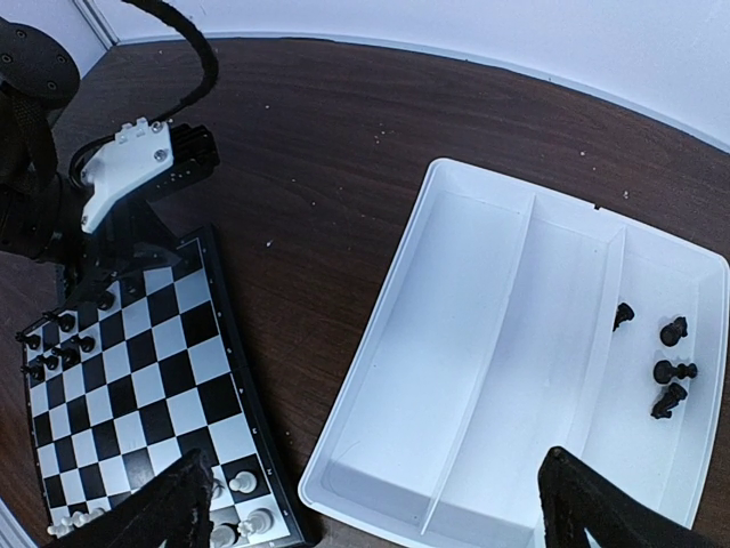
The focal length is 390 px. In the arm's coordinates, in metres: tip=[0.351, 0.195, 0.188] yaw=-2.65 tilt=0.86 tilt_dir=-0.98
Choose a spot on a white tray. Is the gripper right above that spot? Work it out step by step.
White tray: pixel (493, 360)
Going straight down, the gripper lands at: (406, 453)
Gap right in the image: about 0.066 m
Gap up in the image: about 0.063 m
Image right, in the arm's axes = (cos(yaw), sin(yaw)) = (cos(-2.65), sin(-2.65)) = (-0.882, -0.472)
Image up, in the arm's axes = (-sin(yaw), cos(yaw)) = (0.472, -0.882)
Move = gap right * image right + gap up * image up = 0.066 * (-0.882, -0.472) + 0.063 * (0.472, -0.882) = (-0.028, -0.087) m
New position = tip + move = (0.351, 0.195) + (-0.028, -0.087) = (0.323, 0.108) m
Length of the move = sqrt((-0.028)^2 + (-0.087)^2) = 0.091 m
Lined up (within 0.02 m)? 0.091 >= 0.02, so no
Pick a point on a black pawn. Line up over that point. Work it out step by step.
Black pawn: pixel (673, 331)
Going straight down, the gripper lands at: (406, 453)
Gap right in the image: about 0.219 m
Gap up in the image: about 0.064 m
Image right, in the arm's axes = (cos(yaw), sin(yaw)) = (cos(-2.65), sin(-2.65)) = (-0.882, -0.472)
Image up, in the arm's axes = (-sin(yaw), cos(yaw)) = (0.472, -0.882)
Move = gap right * image right + gap up * image up = 0.219 * (-0.882, -0.472) + 0.064 * (0.472, -0.882) = (-0.163, -0.160) m
New position = tip + move = (0.351, 0.195) + (-0.163, -0.160) = (0.188, 0.035) m
Length of the move = sqrt((-0.163)^2 + (-0.160)^2) = 0.228 m
Lined up before moving (within 0.02 m)? 0.228 >= 0.02, so no
